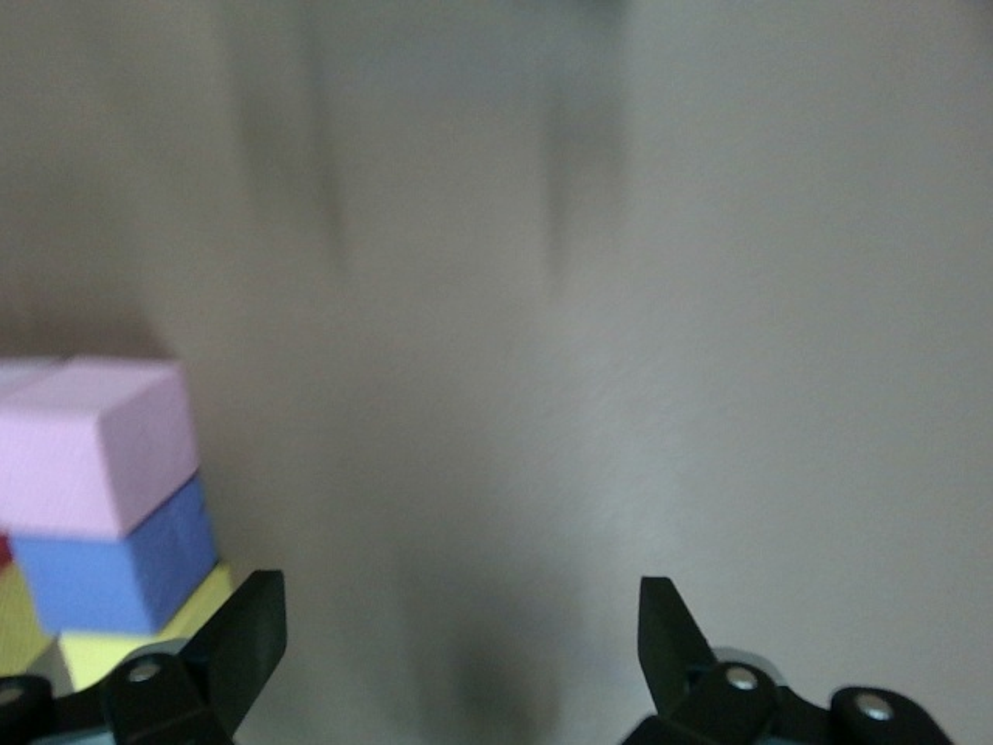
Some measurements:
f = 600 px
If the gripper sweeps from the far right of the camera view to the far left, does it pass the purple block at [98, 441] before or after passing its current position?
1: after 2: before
1: after
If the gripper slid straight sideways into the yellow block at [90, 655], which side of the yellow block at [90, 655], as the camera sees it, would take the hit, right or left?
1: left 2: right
2: right
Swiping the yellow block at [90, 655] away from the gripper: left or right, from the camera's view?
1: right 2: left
2: left
